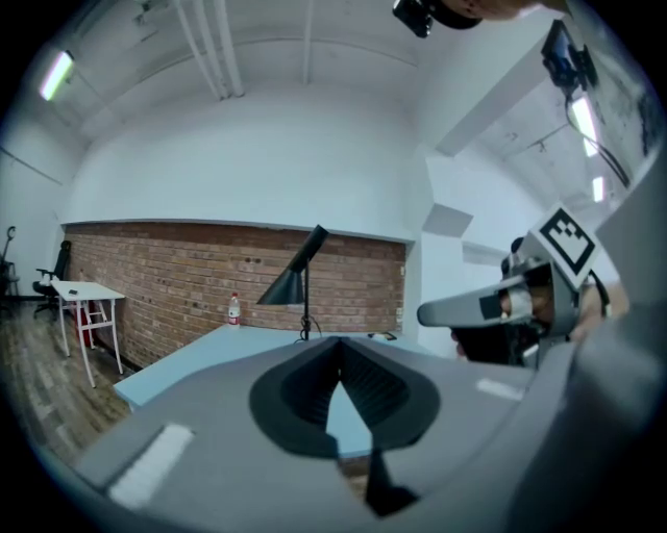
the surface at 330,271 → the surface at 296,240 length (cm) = 31.0
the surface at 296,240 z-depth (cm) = 103.8
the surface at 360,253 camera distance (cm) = 110.0
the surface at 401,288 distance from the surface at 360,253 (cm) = 42.2
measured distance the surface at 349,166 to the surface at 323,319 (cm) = 108.7
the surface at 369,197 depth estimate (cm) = 101.5
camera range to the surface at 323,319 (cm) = 101.4
